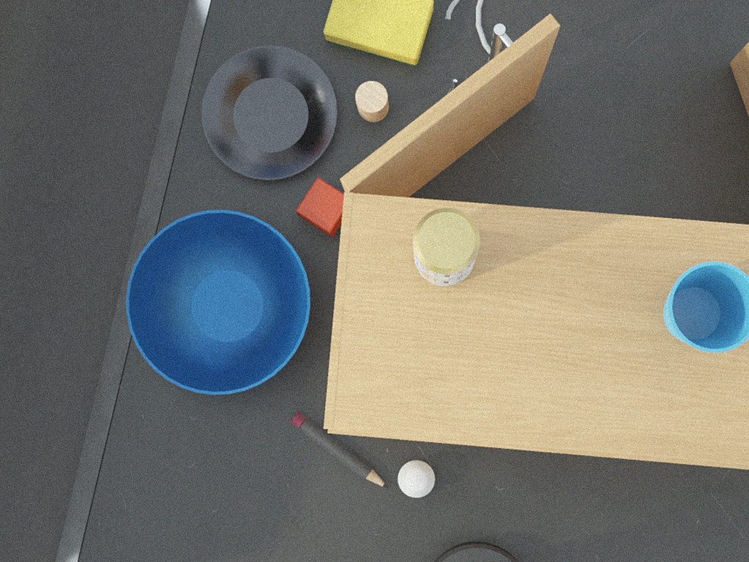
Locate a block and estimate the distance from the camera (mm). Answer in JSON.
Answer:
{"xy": [322, 207], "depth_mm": 1569}

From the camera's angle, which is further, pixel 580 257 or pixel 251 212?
pixel 251 212

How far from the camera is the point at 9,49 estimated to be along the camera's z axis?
64.02 inches

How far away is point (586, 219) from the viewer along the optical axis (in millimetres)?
1277

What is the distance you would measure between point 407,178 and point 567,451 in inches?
13.99

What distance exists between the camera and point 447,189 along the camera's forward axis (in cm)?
161.0

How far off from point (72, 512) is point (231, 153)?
1.015 metres

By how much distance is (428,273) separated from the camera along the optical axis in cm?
118.5

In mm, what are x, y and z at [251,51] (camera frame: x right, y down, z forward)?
(-137, -254, 1610)

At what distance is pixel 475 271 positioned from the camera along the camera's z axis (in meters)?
1.277

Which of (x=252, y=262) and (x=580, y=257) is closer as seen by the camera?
(x=580, y=257)

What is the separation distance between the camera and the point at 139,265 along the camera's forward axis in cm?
154.3

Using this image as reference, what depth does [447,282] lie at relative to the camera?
1235 mm

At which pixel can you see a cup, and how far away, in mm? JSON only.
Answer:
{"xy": [709, 307], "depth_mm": 1263}

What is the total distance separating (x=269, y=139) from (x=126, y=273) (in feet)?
2.894

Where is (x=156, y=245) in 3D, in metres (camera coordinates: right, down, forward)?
(-0.233, -0.038, 1.552)

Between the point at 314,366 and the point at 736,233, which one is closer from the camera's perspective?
the point at 736,233

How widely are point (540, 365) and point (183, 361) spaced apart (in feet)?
1.535

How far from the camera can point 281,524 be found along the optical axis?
1.588 meters
